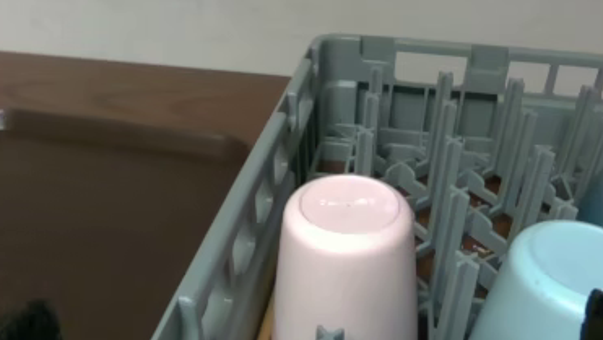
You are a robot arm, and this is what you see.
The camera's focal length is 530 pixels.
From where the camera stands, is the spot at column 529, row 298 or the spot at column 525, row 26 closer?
the spot at column 529, row 298
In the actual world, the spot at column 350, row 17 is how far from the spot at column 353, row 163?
0.217 metres
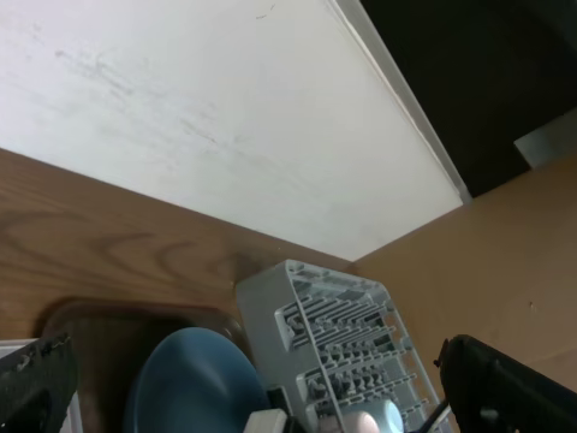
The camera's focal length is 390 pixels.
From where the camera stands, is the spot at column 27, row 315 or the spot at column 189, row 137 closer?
the spot at column 27, row 315
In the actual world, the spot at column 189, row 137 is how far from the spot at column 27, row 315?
0.277 metres
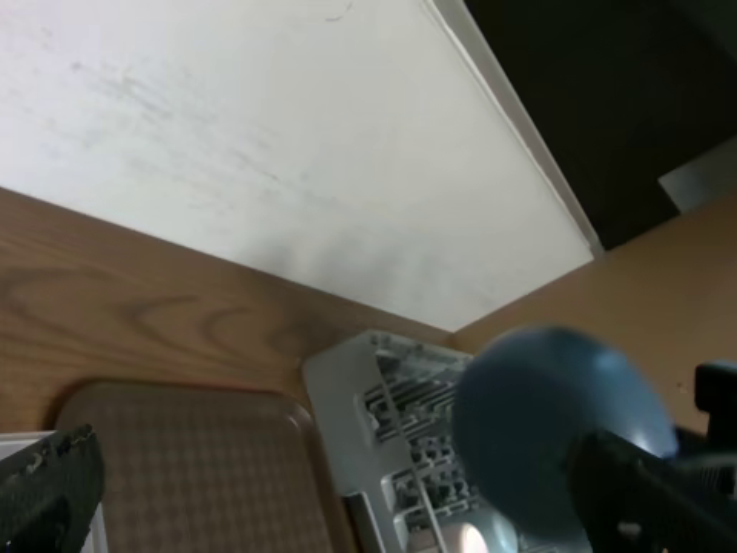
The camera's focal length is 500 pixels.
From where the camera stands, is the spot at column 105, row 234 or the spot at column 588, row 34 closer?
the spot at column 105, row 234
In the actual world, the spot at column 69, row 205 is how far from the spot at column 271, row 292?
0.278 metres
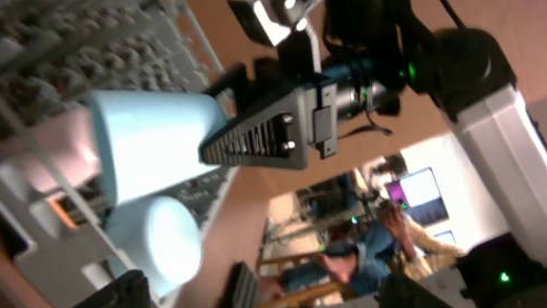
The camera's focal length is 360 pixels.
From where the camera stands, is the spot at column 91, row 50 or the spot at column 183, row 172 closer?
the spot at column 183, row 172
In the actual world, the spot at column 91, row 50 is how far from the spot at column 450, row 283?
0.550 metres
